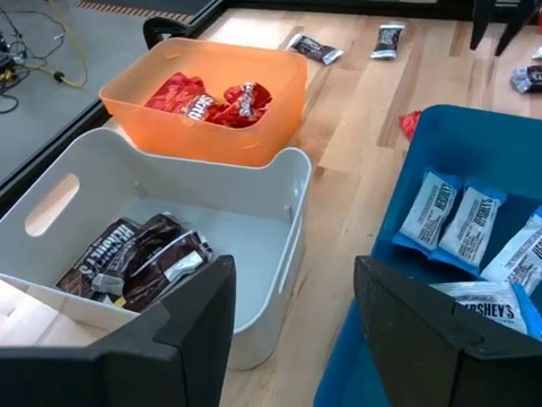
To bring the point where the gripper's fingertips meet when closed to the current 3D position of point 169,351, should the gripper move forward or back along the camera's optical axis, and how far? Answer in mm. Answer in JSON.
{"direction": "back", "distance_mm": 54}

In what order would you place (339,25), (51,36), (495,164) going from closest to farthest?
(495,164), (339,25), (51,36)

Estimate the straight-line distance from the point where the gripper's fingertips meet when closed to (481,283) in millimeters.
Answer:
168

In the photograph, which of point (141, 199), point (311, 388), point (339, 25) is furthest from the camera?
point (339, 25)

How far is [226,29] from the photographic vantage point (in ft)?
1.887

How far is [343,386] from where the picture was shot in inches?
8.72

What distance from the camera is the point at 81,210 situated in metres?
0.295

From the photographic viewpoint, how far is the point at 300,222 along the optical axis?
0.229 meters

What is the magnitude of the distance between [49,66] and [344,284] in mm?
3010

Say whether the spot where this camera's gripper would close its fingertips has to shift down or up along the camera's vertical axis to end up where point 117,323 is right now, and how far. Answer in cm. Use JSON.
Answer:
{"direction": "down", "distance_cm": 5.1}

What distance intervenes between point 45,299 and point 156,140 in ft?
0.594

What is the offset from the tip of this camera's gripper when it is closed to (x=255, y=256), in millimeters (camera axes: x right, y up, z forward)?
(-20, -22, 181)

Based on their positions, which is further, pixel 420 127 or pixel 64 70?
pixel 64 70

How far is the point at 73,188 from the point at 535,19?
576 millimetres

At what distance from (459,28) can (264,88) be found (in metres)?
0.297

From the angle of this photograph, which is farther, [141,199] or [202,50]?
[202,50]

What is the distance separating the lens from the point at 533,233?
0.838 ft

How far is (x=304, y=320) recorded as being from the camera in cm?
25.5

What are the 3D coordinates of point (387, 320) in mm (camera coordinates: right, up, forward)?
(27, -27, 84)

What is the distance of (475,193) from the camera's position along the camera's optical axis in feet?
0.955

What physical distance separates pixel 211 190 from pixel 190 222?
0.119 ft

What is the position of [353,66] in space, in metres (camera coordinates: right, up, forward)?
(0.104, 0.173, 0.463)

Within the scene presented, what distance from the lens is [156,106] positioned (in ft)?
1.303

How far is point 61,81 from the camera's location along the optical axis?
2385 millimetres

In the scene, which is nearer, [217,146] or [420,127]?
[420,127]

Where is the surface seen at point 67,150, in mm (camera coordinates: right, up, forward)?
(-160, 41, 282)

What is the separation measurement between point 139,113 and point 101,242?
0.411 ft
